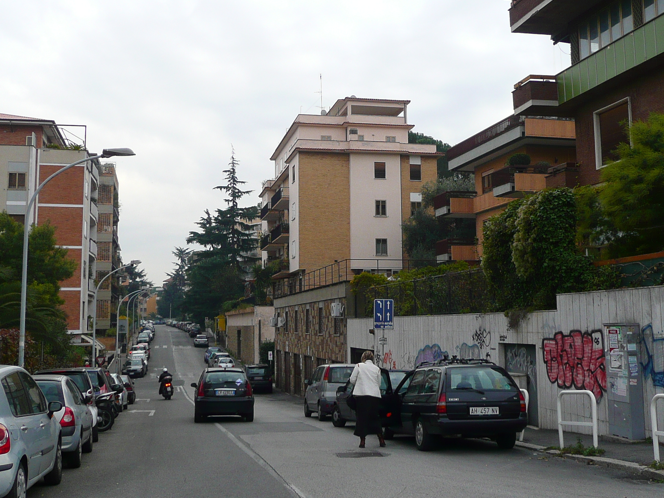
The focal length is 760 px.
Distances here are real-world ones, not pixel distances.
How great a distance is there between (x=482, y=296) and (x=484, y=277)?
0.86 metres

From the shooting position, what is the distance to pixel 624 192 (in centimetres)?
1526

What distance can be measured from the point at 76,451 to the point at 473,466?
6246 millimetres

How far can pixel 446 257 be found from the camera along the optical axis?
135 ft

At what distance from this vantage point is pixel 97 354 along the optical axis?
2666 inches

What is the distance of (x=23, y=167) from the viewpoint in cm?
5861

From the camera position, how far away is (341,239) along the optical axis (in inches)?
2290

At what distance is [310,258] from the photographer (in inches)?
2277

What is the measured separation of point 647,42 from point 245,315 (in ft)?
187

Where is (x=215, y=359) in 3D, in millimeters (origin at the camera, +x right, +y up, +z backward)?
(-9518, -8978, -63033)

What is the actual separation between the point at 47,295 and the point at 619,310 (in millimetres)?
34065

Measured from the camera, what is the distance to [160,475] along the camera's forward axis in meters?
11.3

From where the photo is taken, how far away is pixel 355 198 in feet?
193

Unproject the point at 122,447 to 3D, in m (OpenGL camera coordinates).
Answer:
(-4.36, -4.13, -16.20)

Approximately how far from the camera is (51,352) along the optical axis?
1494 inches

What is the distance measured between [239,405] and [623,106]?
14832 mm

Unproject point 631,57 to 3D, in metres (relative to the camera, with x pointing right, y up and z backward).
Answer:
(8.81, 5.63, -22.01)

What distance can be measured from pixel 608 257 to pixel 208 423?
40.1 feet

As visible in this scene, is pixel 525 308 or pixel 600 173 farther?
pixel 600 173

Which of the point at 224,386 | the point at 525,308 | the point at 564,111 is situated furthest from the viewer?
the point at 564,111

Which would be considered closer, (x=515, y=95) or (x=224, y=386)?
(x=224, y=386)

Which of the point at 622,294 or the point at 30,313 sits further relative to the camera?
the point at 30,313

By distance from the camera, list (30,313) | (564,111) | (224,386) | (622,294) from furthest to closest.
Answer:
(30,313) > (564,111) > (224,386) > (622,294)
